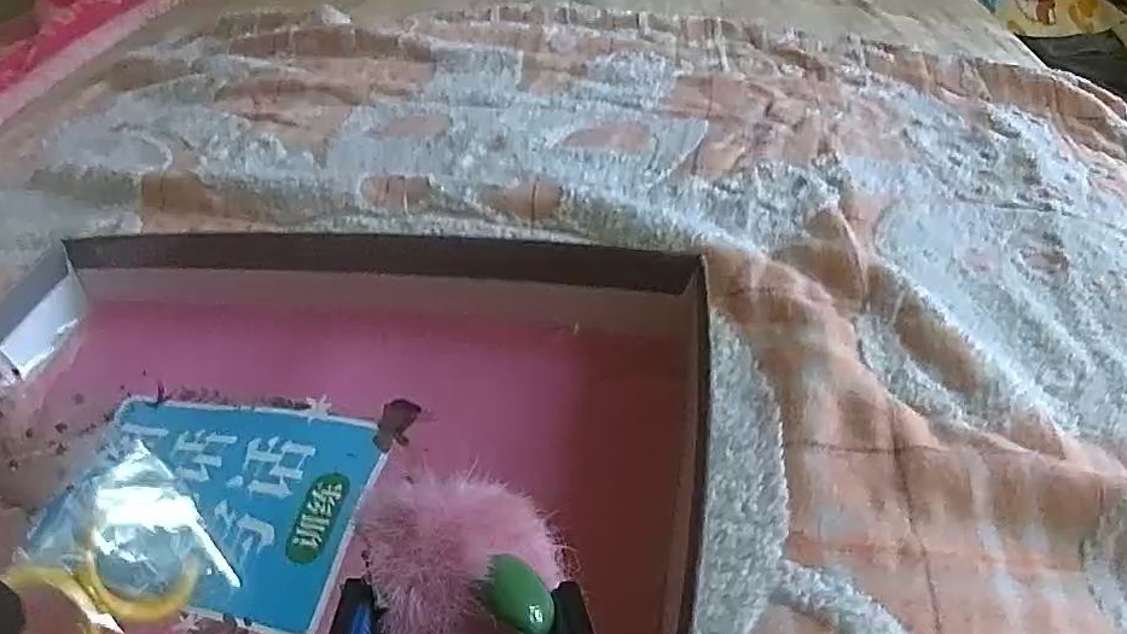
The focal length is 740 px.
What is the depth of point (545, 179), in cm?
36.2
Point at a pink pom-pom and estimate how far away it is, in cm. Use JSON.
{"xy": [430, 535], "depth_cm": 11.6}
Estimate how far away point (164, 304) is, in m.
0.323
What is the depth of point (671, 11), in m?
0.586
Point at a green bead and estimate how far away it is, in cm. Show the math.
Location: (517, 600)
Edges: (488, 567), (550, 630)
Apparent size = sqrt((550 - 488)**2 + (630 - 567)**2) = 88 px
Physical size ~ 1.3 cm
Distance from the camera = focal length * physical size / apparent size = 740 * 1.3 / 88 = 10.9 cm
